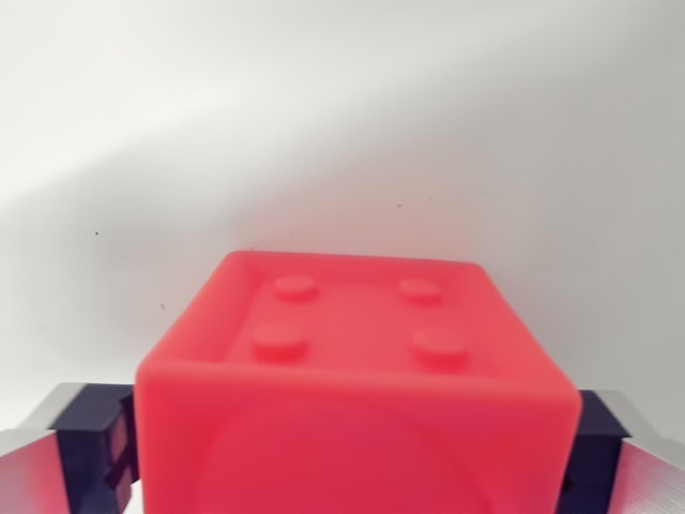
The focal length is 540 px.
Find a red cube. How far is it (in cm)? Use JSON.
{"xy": [319, 384], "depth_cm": 6.8}
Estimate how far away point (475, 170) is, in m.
0.106
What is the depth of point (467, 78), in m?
0.101
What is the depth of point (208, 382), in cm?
6.8
